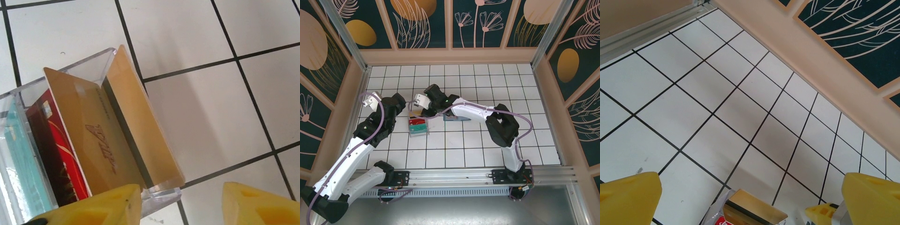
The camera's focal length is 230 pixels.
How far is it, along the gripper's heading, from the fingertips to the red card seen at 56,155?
44 mm more.
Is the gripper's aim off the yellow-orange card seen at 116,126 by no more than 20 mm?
nope
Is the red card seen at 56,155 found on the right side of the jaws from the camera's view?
nope
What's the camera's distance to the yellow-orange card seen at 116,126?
Approximately 151 mm.
